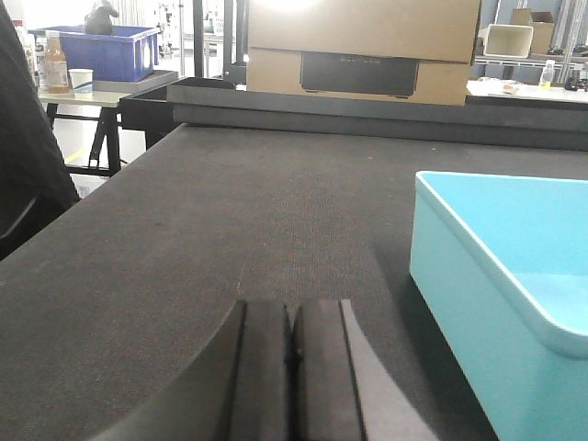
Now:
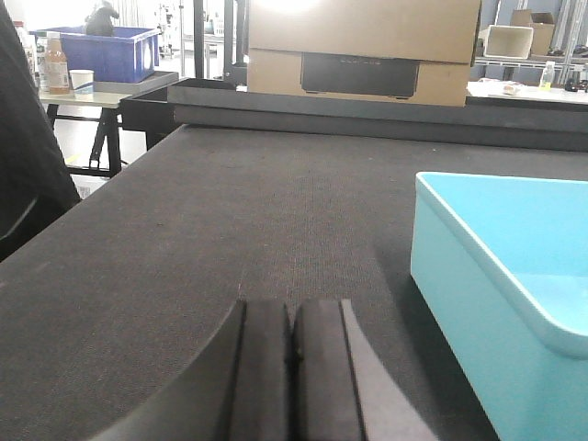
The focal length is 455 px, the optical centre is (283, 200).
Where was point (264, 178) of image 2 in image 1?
[263, 178]
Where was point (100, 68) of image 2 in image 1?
[99, 67]
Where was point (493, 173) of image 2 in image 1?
[493, 172]
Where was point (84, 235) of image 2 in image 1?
[82, 235]
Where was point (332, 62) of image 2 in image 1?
[331, 61]
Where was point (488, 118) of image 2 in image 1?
[488, 118]
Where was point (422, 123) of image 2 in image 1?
[421, 122]
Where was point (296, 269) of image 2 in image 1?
[295, 269]
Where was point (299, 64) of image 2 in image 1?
[298, 63]
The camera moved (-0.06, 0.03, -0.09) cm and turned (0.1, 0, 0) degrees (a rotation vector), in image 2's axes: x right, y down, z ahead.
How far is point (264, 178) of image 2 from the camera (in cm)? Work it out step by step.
Same point in image 1: (263, 178)
Lens distortion: small
Without the rotation = (263, 178) rotated by (-0.1, 0, 0) degrees = (263, 179)
Disparity in x = 263 - 264 = -1 px, too small to triangulate
Depth: about 69.5 cm
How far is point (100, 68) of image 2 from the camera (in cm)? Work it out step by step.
Same point in image 1: (99, 67)
Lens distortion: small
Without the rotation = (99, 67) rotated by (-0.1, 0, 0) degrees = (99, 68)
Disparity in x = 99 - 100 = -1 px, too small to triangulate
Depth: about 147.8 cm
